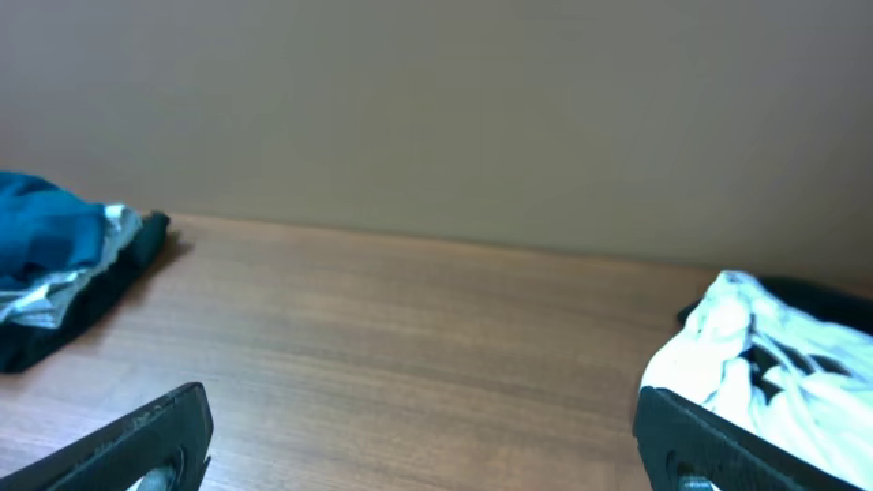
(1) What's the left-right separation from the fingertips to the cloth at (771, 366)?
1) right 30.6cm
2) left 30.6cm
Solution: 1
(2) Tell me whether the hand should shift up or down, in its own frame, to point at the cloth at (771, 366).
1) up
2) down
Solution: 2
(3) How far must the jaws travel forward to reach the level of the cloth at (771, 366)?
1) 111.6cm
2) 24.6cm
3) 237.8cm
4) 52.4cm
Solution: 2
